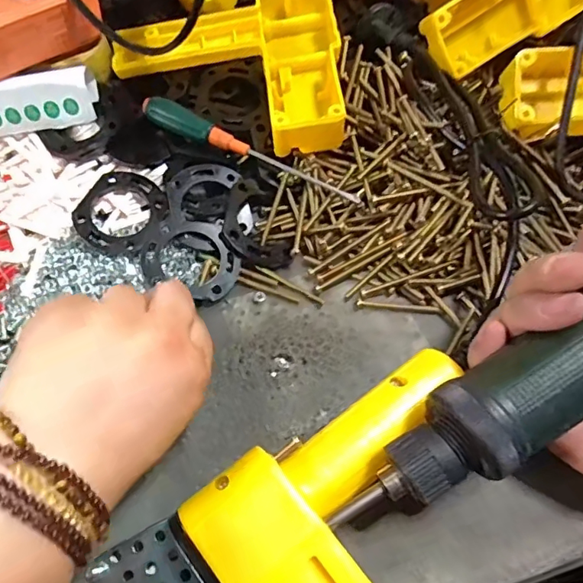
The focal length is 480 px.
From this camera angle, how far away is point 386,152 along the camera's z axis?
31.8 centimetres

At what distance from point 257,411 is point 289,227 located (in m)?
0.119

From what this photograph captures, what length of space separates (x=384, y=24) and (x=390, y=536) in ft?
1.086

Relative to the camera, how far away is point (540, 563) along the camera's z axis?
23.7 centimetres

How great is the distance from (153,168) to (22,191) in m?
0.086

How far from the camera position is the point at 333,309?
290mm

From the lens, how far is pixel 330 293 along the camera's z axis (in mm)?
294

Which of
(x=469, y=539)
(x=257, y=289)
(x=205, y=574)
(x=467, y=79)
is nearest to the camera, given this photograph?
(x=205, y=574)

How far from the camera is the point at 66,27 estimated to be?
1.009 ft

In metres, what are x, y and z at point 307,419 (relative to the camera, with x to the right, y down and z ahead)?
(0.008, 0.069, 0.254)

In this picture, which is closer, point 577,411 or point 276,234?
point 577,411

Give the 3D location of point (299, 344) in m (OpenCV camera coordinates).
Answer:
(0.003, 0.031, 0.274)

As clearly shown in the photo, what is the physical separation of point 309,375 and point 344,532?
0.272ft

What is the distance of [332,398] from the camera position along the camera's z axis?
26.2 cm

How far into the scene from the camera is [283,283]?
29.4cm

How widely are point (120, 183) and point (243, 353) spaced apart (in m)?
0.139

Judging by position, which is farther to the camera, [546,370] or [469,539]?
[469,539]

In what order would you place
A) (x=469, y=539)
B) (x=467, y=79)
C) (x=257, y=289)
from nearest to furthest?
(x=469, y=539) < (x=257, y=289) < (x=467, y=79)

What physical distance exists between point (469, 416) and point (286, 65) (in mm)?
256

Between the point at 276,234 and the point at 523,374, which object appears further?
the point at 276,234

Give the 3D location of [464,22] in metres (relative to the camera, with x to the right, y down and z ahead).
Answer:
(0.110, -0.173, 0.358)

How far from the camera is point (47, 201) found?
11.91 inches

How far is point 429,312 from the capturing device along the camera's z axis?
29.8 centimetres
